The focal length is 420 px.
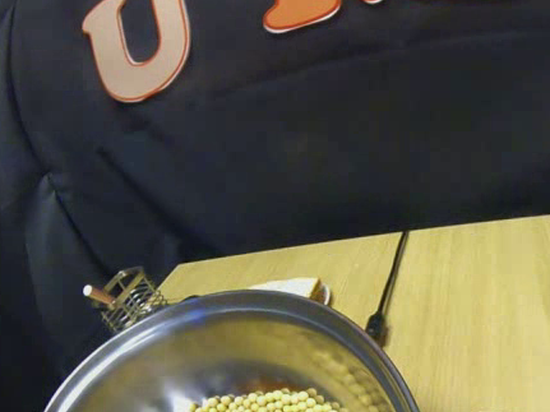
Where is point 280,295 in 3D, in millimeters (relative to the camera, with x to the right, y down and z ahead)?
(1, 51, 211)

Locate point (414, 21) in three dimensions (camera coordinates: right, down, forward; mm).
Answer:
(148, -282, 472)

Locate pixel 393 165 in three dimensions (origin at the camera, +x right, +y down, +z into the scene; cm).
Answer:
(16.9, -6.8, 57.6)

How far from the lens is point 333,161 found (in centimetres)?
61.3

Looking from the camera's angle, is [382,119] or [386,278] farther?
[382,119]

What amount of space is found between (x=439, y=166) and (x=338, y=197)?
16.6 cm

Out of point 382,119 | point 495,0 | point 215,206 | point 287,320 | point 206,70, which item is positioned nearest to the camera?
point 287,320

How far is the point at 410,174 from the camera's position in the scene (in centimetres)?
57.3

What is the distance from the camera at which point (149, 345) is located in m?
0.253

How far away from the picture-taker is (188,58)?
62.8cm

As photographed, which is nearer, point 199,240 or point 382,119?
point 382,119

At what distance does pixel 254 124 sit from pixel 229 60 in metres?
0.126

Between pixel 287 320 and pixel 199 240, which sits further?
pixel 199 240

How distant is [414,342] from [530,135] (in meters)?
0.362

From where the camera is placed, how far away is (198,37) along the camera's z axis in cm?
60.6

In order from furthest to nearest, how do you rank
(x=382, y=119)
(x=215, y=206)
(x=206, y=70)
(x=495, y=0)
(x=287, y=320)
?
1. (x=215, y=206)
2. (x=206, y=70)
3. (x=382, y=119)
4. (x=495, y=0)
5. (x=287, y=320)

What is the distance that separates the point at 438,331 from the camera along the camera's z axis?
0.349 metres

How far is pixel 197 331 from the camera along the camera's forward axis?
0.246 meters

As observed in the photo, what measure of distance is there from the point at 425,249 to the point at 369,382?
1.240ft

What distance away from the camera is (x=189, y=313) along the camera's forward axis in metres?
0.251

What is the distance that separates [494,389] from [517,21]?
0.491 meters

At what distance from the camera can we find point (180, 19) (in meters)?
0.599

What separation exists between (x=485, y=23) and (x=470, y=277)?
1.215 ft
